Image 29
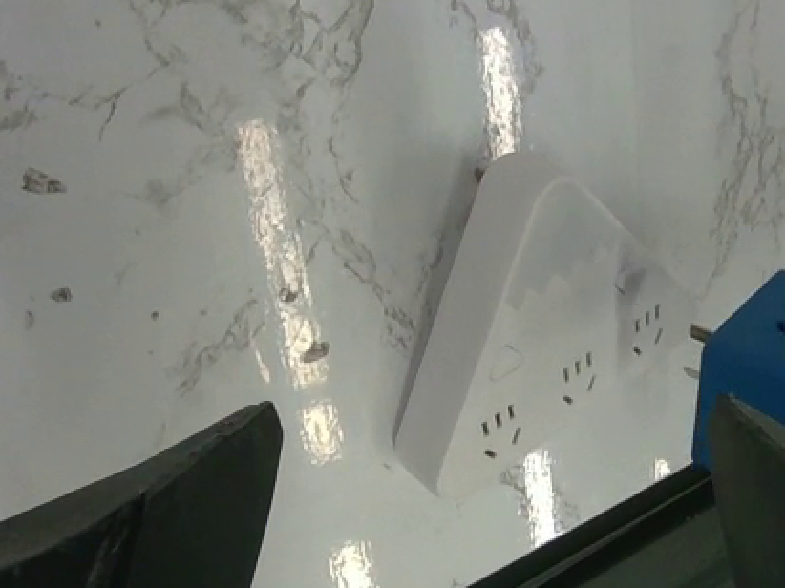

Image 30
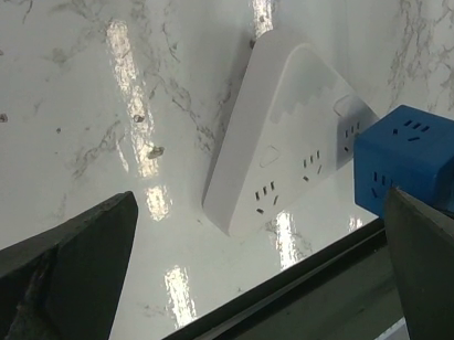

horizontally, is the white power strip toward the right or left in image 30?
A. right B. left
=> A.
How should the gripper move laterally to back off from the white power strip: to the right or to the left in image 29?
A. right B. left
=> B.
